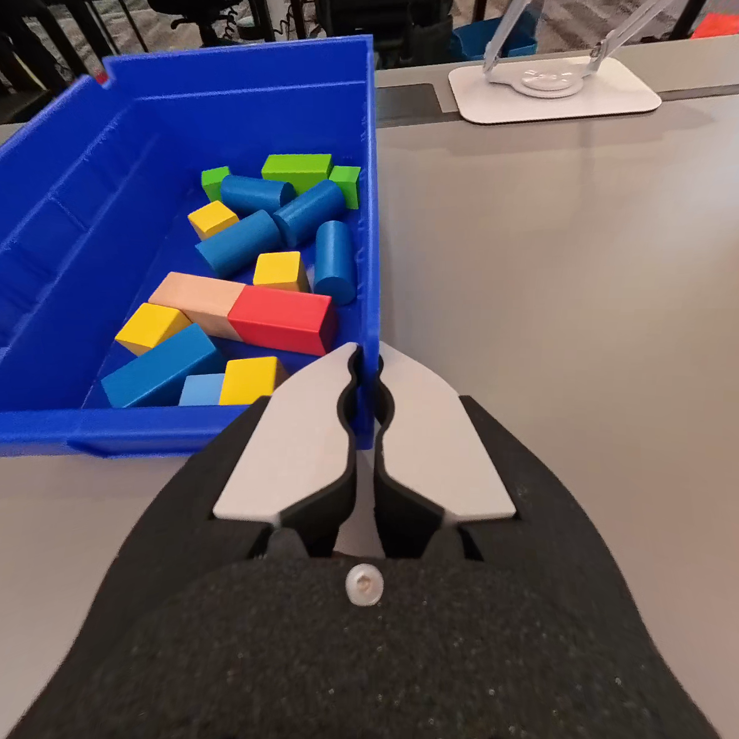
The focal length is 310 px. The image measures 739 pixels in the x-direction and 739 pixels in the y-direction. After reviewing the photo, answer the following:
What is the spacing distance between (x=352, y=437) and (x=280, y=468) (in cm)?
1.9

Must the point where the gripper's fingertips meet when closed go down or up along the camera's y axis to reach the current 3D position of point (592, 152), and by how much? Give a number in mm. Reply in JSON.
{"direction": "up", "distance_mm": 214}

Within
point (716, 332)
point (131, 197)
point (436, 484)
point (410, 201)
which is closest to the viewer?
point (436, 484)

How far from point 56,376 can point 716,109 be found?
2.189 feet

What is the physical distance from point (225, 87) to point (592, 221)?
32.8 centimetres

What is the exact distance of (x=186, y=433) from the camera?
0.12 meters

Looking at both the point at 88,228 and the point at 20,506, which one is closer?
the point at 20,506

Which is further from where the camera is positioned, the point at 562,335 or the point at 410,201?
the point at 410,201

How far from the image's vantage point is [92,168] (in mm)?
218

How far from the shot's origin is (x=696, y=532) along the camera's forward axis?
14.9 centimetres

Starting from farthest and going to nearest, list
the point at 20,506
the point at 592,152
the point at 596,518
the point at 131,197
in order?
the point at 592,152 → the point at 131,197 → the point at 20,506 → the point at 596,518

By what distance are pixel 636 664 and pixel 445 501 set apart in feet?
0.11

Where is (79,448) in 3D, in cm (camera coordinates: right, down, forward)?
(-12.5, 3.4, 13.3)

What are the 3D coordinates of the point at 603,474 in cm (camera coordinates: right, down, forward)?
(12.5, 5.6, 16.5)

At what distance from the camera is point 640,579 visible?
0.14 meters

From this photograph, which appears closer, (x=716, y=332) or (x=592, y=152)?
(x=716, y=332)

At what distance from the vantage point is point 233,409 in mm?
129

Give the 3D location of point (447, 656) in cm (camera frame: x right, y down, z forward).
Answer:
(1.0, 3.9, 4.2)

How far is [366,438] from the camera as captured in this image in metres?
0.14

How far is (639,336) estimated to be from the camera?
0.678 ft

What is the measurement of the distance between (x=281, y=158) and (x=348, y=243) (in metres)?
0.12

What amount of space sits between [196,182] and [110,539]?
31.7 centimetres

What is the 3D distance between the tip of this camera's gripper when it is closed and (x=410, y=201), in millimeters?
221

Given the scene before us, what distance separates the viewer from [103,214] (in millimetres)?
222

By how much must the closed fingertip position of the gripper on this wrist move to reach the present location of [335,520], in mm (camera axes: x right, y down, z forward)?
(-7, 46, -69)

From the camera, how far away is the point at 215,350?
0.593ft

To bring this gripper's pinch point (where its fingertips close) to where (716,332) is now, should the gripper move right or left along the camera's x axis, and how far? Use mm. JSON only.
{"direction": "right", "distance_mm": 229}
